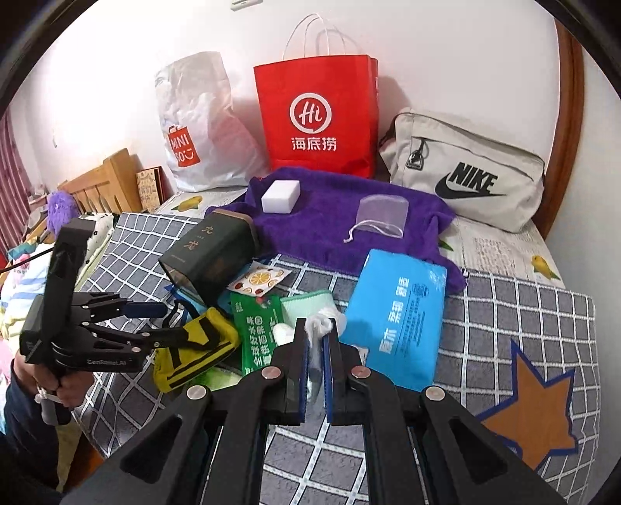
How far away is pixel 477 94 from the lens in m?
0.342

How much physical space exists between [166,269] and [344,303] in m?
0.232

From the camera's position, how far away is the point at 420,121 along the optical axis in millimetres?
355

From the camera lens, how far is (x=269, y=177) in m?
0.465

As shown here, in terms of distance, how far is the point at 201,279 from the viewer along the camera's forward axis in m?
0.254

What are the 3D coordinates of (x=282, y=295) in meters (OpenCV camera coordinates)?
(-0.040, 0.038, 0.286)

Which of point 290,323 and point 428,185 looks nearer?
point 290,323

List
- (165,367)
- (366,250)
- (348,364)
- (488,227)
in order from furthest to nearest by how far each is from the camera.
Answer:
(488,227) → (366,250) → (165,367) → (348,364)

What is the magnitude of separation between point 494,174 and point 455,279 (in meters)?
0.237

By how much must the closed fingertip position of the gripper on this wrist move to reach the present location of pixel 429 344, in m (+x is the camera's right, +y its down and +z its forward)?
(0.089, 0.026, 0.036)

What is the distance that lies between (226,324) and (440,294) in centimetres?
21.0

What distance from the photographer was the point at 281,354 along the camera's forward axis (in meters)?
0.091

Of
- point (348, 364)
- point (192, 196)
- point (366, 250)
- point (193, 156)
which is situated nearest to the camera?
point (348, 364)

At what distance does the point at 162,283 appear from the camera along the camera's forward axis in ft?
1.020

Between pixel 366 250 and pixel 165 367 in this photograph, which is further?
pixel 366 250

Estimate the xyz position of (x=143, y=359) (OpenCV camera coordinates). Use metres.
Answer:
(-0.135, 0.075, 0.141)

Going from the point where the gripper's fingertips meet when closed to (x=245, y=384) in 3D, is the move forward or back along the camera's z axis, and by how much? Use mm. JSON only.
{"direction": "back", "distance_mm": 60}

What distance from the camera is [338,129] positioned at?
0.401m

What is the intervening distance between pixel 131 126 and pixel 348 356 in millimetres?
1097

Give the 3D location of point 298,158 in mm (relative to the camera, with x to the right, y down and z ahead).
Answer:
(-37, -224, 474)

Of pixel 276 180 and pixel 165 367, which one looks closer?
pixel 165 367

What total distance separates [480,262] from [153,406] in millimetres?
471

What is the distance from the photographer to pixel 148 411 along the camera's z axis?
0.568 feet

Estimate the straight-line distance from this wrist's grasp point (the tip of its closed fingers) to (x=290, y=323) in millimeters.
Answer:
125

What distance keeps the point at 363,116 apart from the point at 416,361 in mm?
401

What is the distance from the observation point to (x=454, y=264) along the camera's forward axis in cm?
27.6

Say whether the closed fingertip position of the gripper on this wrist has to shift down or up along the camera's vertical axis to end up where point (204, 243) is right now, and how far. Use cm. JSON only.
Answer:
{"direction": "up", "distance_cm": 6.2}
